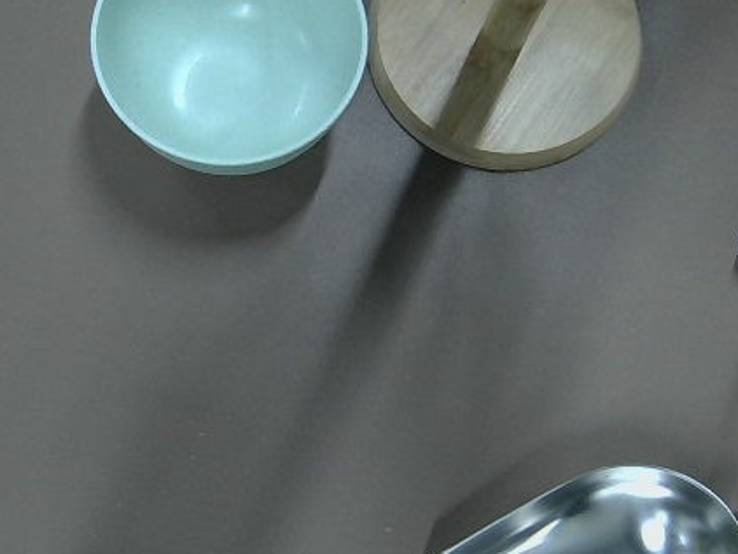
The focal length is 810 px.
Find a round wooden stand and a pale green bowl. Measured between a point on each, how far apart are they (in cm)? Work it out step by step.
Round wooden stand: pixel (508, 37), depth ≈ 42.6 cm
Pale green bowl: pixel (228, 37), depth ≈ 44.0 cm
Difference in the image plane ≈ 14.8 cm
Depth difference = 44.0 − 42.6 = 1.4 cm
Straight-line distance = √(difference in the image plane² + depth difference²) = √(14.8² + 1.4²) = 14.9 cm
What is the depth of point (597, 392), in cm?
41.9
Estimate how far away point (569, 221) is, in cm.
43.5
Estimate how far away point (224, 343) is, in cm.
42.3
